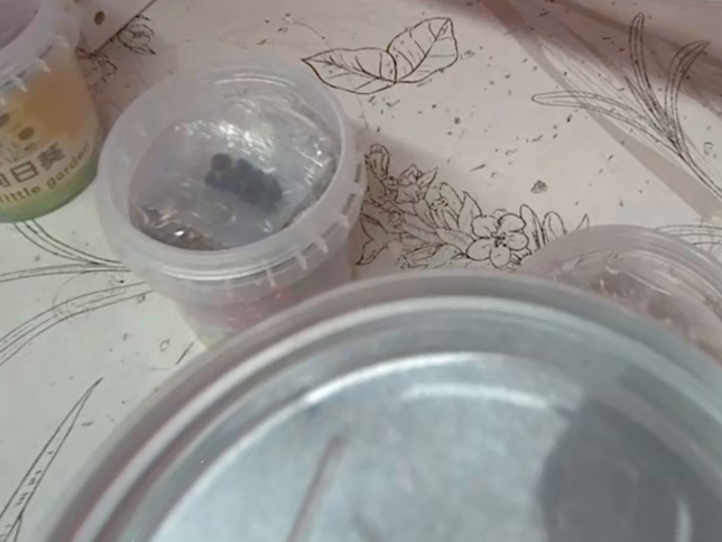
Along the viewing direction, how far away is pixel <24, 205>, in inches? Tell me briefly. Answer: Pixel <24, 205> sits about 11.0 inches away.
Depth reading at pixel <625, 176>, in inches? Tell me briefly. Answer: Around 10.7 inches.
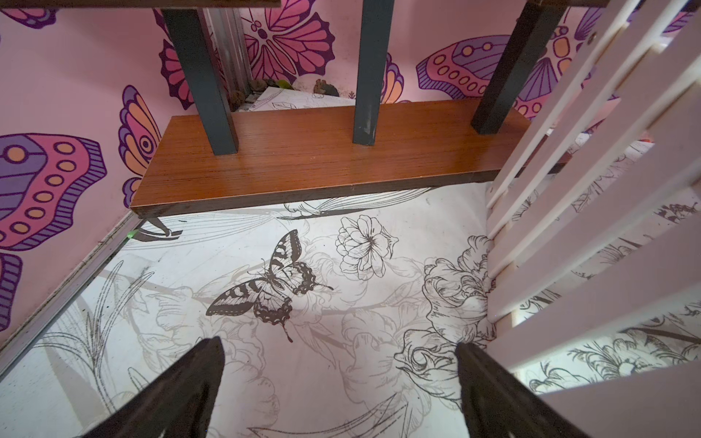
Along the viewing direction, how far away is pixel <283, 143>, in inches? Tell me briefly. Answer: Pixel <283, 143> sits about 11.1 inches away.
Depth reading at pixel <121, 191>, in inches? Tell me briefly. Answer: Around 11.0 inches.
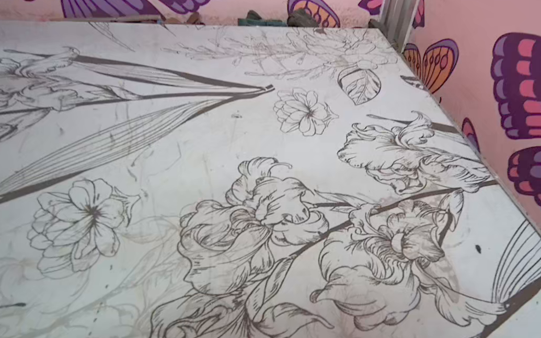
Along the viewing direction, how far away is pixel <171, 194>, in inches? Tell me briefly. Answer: Pixel <171, 194> sits about 9.7 inches away.
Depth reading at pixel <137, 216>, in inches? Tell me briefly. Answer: Around 9.2 inches.
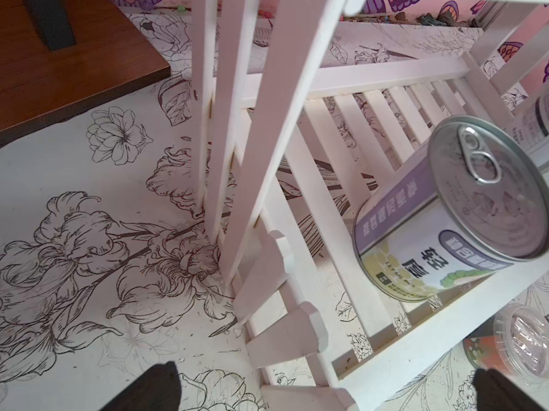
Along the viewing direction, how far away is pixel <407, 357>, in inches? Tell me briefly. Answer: Pixel <407, 357> sits about 6.5 inches away.
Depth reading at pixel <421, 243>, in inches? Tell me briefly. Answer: Around 5.6 inches.
